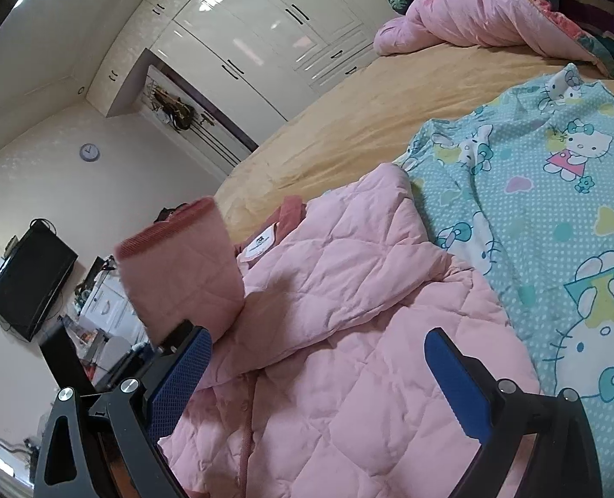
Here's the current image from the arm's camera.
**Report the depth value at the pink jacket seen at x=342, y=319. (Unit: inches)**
9.2 in.

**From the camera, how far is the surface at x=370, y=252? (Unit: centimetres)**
Approximately 26.1 cm.

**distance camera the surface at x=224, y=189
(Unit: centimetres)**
The depth is 149.2 cm.

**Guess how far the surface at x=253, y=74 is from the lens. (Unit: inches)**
Somewhere near 81.1 in.

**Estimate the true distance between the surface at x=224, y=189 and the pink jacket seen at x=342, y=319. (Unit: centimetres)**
It's about 142.7 cm.

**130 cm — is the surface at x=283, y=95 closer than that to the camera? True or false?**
false

